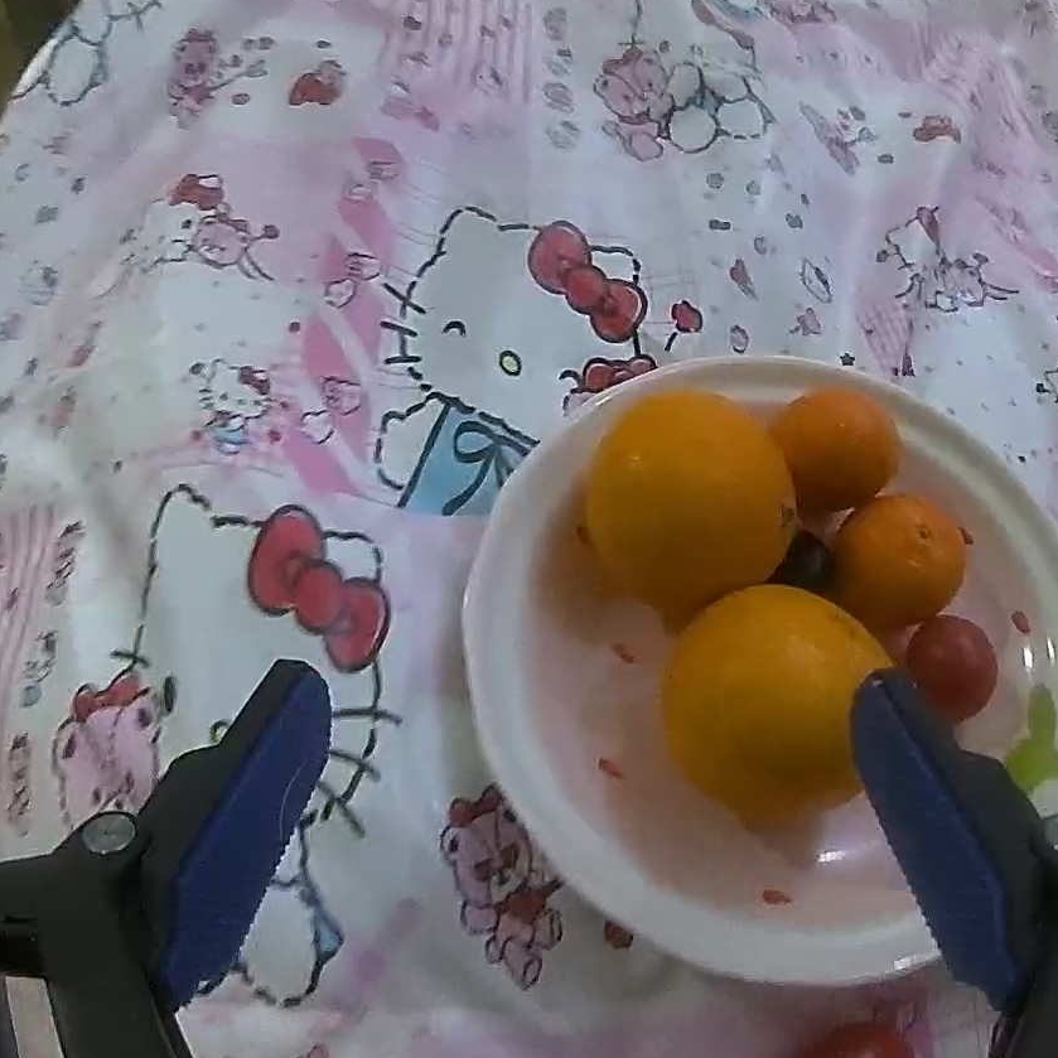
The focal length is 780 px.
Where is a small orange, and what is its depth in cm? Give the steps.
Location: (837, 436)
Edge pixels: (819, 390), (862, 503)
Apparent size = √((862 − 819)² + (503 − 390)²) = 121 px
Physical size ≈ 3.8 cm
Distance = focal length × physical size / apparent size = 780 × 3.8 / 121 = 24.5 cm
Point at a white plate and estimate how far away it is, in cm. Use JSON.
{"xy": [810, 903], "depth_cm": 17.5}
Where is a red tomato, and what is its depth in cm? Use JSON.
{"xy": [950, 658], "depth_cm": 20.5}
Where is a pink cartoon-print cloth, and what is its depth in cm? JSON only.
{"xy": [453, 122], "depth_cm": 32.0}
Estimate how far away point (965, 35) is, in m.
0.412
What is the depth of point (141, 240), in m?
0.254
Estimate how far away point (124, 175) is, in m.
0.271
